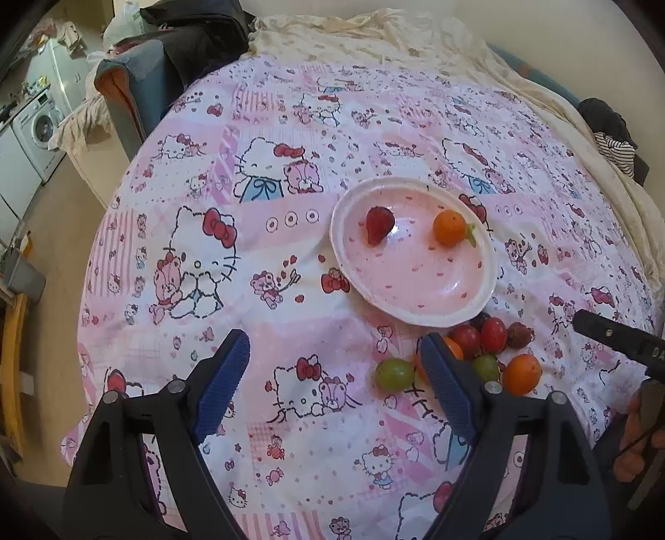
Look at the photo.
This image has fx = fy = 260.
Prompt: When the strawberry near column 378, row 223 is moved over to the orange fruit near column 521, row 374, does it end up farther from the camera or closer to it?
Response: closer

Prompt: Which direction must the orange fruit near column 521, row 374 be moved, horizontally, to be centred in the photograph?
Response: left

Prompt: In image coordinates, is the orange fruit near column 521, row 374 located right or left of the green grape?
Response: right

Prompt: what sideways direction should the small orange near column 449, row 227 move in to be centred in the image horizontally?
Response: left

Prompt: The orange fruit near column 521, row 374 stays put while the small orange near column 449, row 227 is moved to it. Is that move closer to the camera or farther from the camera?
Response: closer

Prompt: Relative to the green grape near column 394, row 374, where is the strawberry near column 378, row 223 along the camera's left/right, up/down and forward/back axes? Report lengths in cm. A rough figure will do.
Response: left: 0; up: 14; forward: 8

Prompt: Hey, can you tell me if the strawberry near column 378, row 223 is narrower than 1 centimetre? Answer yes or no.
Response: no

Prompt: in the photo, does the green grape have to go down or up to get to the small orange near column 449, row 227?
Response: up

